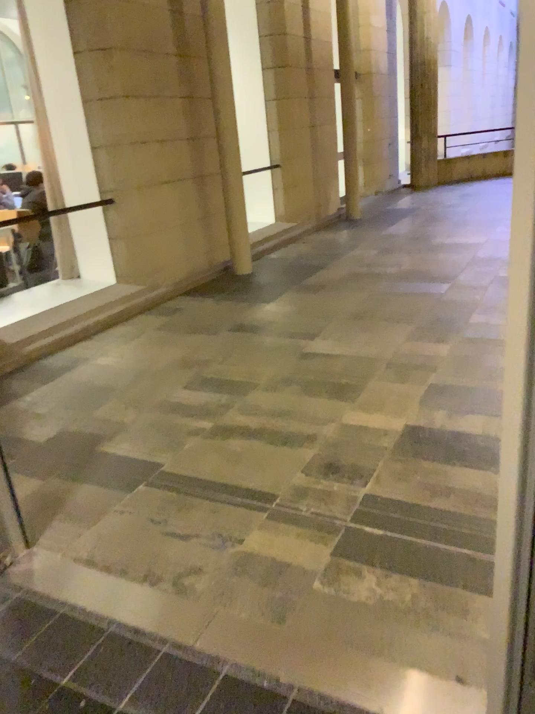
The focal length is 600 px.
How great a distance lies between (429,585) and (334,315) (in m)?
2.88

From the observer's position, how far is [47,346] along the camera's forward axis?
14.8 feet

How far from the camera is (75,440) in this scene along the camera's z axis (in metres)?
2.99

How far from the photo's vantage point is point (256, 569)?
199cm

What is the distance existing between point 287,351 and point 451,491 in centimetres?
180

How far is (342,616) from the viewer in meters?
1.76

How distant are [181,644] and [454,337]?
2.76m

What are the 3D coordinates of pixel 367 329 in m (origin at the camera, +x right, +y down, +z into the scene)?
(0.71, -0.14, 4.18)

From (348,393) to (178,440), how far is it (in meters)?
0.95

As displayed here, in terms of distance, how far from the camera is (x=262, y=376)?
354cm

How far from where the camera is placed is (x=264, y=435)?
2.85 meters

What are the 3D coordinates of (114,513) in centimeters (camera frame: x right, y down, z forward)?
(-60, 65, 236)

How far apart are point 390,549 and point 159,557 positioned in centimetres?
80

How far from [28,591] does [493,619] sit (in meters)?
1.51

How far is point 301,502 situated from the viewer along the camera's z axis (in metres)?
2.33

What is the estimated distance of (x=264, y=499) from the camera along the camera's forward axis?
2.37m

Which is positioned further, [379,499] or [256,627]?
[379,499]

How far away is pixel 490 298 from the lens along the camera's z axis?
14.7ft

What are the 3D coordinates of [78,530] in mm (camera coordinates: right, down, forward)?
(-716, 687, 2270)

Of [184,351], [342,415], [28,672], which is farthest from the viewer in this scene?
[184,351]

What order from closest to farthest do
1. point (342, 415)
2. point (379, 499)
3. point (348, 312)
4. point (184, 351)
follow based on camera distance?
point (379, 499) → point (342, 415) → point (184, 351) → point (348, 312)

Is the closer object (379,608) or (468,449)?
(379,608)

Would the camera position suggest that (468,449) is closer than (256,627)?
No
